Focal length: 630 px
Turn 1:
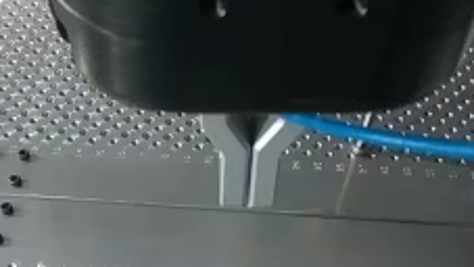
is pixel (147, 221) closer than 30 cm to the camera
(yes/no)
no
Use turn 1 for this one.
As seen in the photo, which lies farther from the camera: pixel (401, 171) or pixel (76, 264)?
pixel (401, 171)
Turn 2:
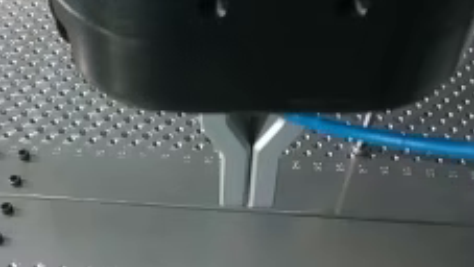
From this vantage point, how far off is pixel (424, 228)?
54.1 cm
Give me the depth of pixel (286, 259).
51.0 cm
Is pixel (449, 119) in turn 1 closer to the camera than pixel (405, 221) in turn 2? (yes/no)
no
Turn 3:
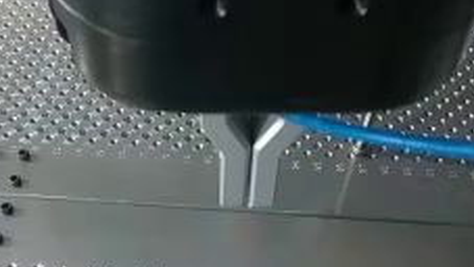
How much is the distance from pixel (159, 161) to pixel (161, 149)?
1.5 cm
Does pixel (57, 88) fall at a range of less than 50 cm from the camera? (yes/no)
no
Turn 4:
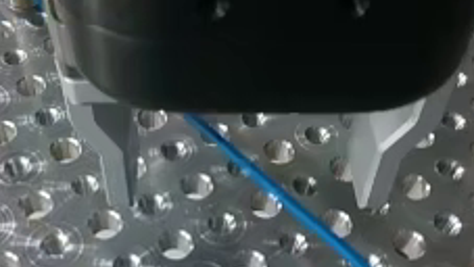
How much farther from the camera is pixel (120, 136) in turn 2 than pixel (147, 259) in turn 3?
8.9 cm
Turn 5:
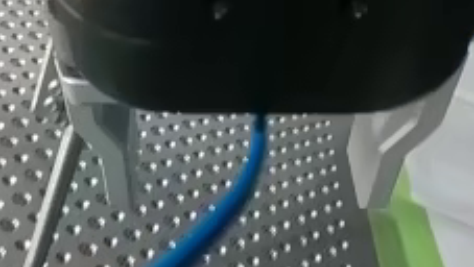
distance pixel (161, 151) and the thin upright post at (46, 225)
15.8 cm
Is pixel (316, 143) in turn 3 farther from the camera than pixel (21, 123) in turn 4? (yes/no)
yes
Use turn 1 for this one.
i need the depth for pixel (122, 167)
56.4 cm
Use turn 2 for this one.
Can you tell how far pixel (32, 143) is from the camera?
57.7 cm
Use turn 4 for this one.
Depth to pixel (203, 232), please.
17.1 cm
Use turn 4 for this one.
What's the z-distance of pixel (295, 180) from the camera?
18.6 cm
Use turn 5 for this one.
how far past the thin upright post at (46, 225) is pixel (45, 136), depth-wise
12.0 cm
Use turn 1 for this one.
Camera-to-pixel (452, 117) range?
63.3 cm
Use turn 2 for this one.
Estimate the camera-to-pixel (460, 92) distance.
65.7 cm
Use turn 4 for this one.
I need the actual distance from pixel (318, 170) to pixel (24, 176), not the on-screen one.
8.5 cm
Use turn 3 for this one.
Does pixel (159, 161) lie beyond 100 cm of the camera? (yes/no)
no
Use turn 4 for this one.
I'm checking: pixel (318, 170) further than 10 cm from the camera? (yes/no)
yes
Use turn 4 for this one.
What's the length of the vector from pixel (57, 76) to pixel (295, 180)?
8.3 cm
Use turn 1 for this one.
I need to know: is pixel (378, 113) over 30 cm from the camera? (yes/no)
yes
